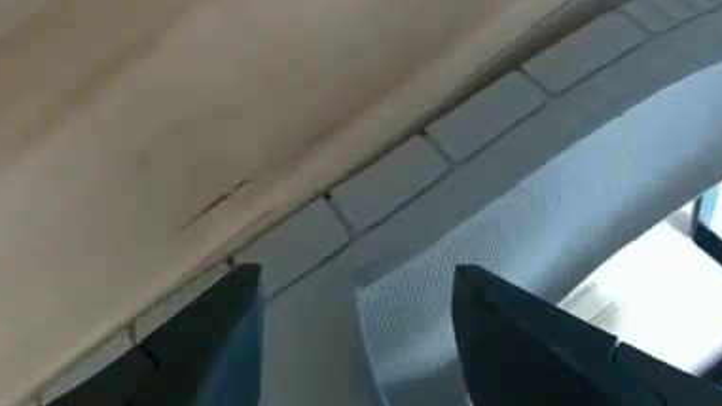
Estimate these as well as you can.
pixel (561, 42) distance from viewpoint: 13.6 cm
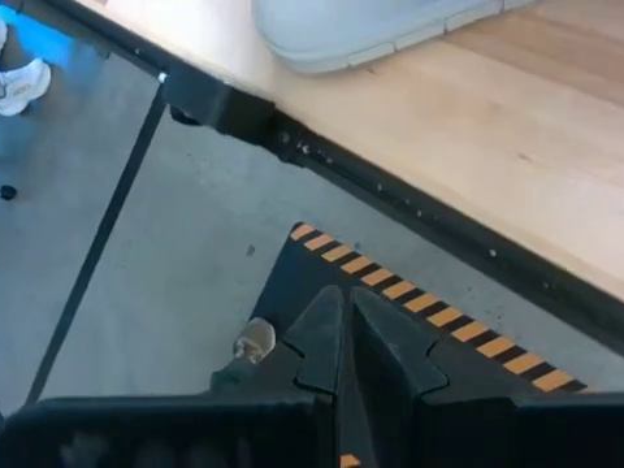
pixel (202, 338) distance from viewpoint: 132.0 cm
